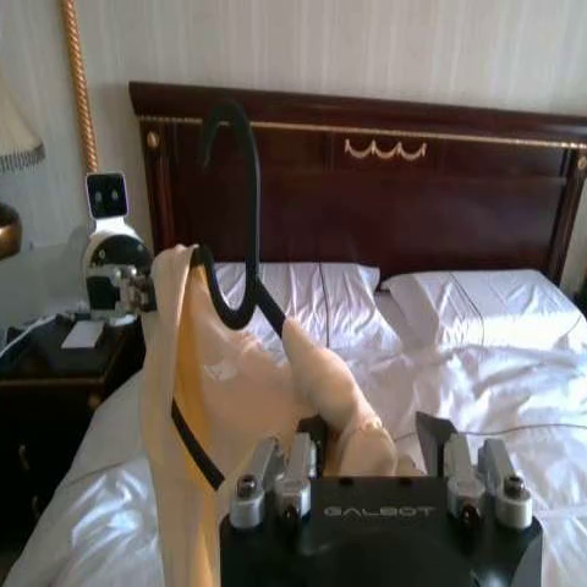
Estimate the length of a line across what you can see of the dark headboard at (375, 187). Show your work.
True size ≈ 188.9 cm
Endpoints: (146, 169), (576, 204)
Size in pixels = √((576 - 146)² + (204 - 169)²) = 431 px
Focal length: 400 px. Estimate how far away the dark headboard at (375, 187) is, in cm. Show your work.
Distance from the camera = focal length · true size / size in pixels = 400 · 188.9 / 431 = 175.3 cm
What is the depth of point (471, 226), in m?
1.839
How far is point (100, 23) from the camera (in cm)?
144.0
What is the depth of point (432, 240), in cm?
183.4
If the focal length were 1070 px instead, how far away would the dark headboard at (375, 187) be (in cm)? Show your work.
Distance from the camera = focal length · true size / size in pixels = 1070 · 188.9 / 431 = 469.0 cm
